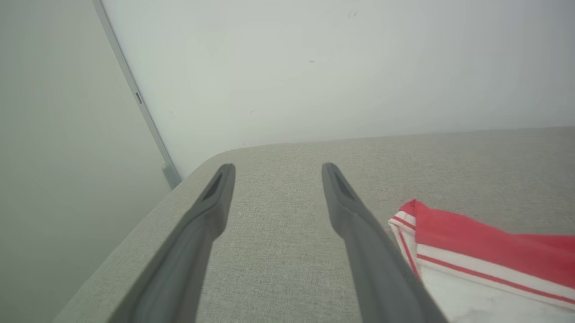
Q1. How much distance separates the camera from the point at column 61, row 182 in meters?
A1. Depth: 0.541 m.

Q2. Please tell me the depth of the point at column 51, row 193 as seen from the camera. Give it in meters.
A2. I'd say 0.518 m.

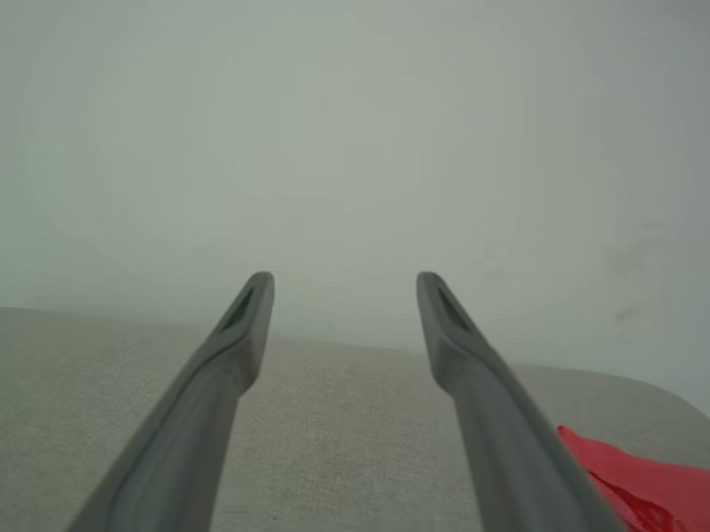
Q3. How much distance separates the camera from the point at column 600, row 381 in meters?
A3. Depth: 0.450 m.

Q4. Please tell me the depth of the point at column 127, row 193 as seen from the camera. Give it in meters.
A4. I'd say 0.633 m.

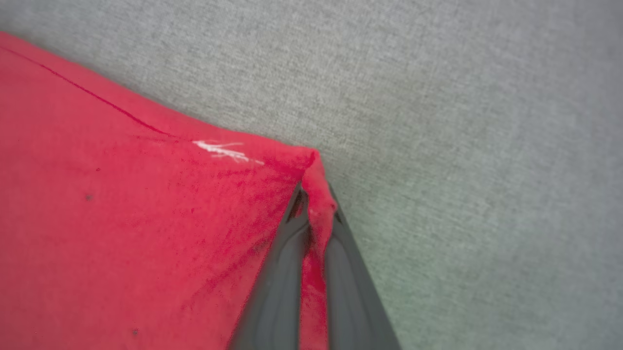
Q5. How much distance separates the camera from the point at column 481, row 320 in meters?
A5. Depth: 0.103 m.

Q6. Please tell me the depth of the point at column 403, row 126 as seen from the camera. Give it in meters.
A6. I'd say 0.102 m.

